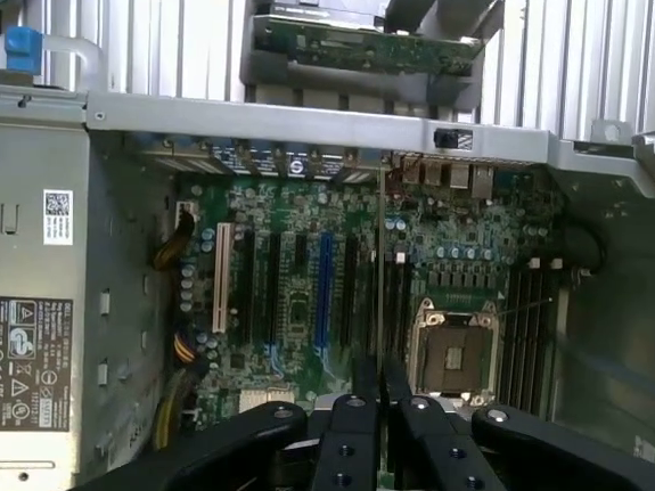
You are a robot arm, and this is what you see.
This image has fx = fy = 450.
Which is the more distant of the spot at x=29, y=211 and the spot at x=365, y=294? the spot at x=365, y=294
Taking depth into account, what's the distance between the spot at x=533, y=291 and the spot at x=654, y=284? Roughly is fine. 4 inches
Looking at this photo, what's the depth of the spot at x=654, y=284? Roughly is fine. 11 inches
Is the spot at x=573, y=383 less than 9 inches out from the lens? (Y/N) N
Is the spot at x=374, y=279 out past 6 inches from the camera? (Y/N) Y
Determine whether the spot at x=50, y=160 is positioned at a distance of less than 4 inches from the camera. (Y/N) N
